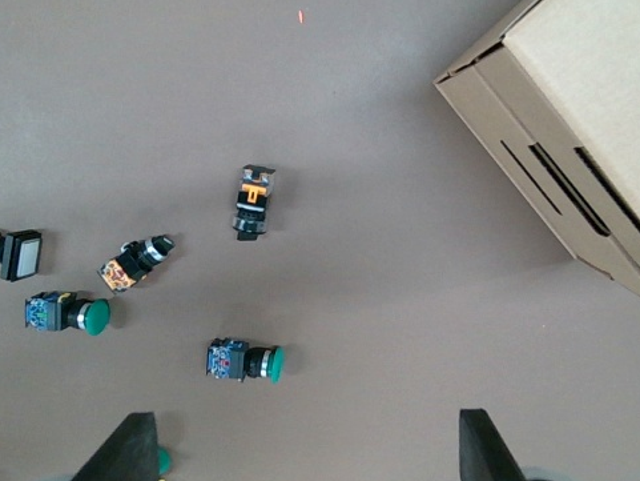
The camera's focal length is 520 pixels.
[INFO] the cardboard box at (632, 109) depth value: 10.5 inches.
[INFO] farthest of the point at (591, 435) and the point at (595, 183): The point at (591, 435).
[INFO] the point at (144, 123) distance from lens: 21.1 inches.
[INFO] Distance (the cardboard box at (632, 109), the point at (351, 265)): 13.1 inches.
[INFO] the point at (351, 265) distance to camera: 21.9 inches.
[INFO] camera-to-point at (580, 380) distance: 22.3 inches.
[INFO] depth at the point at (523, 377): 22.5 inches.
